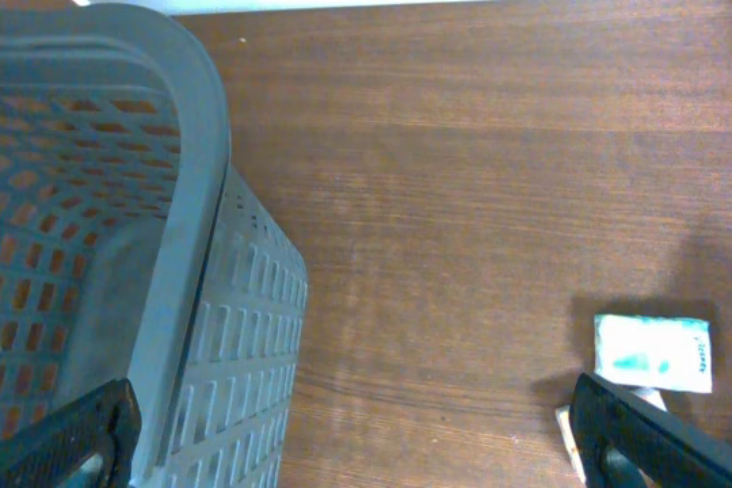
tool tip to the grey basket at (114, 266), distance please 42.0 centimeters, roughly.
